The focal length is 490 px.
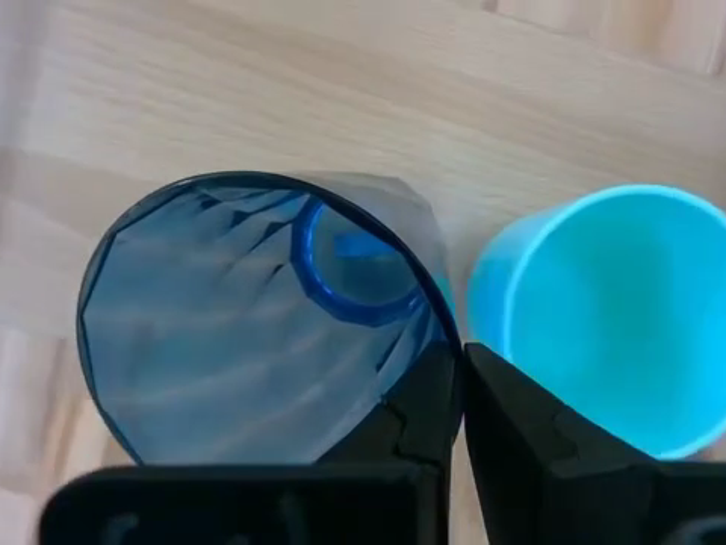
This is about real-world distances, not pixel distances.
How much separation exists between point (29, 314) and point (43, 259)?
2.6cm

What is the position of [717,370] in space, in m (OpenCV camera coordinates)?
(0.116, 0.032, 0.149)

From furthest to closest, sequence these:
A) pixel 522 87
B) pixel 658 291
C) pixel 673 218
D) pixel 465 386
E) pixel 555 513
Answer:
pixel 522 87 → pixel 658 291 → pixel 673 218 → pixel 465 386 → pixel 555 513

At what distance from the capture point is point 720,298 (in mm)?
153

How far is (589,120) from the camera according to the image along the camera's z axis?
0.741ft

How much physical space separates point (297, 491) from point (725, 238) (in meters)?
0.160

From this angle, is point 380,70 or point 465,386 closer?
point 465,386

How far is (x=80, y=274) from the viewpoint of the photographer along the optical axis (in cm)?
23.9

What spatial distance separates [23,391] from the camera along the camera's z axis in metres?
0.248

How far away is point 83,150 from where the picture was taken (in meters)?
0.236

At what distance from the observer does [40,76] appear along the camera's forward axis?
236mm

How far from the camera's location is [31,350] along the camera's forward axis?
244 mm

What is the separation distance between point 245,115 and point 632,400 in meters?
0.203

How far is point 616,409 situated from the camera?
0.169m

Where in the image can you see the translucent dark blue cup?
(263, 311)

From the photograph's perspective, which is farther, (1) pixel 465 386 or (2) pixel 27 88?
(2) pixel 27 88

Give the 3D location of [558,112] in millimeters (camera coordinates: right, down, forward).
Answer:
(94, -76, 226)

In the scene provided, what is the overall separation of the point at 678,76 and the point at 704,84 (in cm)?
1.4

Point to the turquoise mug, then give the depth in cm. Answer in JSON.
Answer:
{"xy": [634, 311], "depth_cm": 18.6}
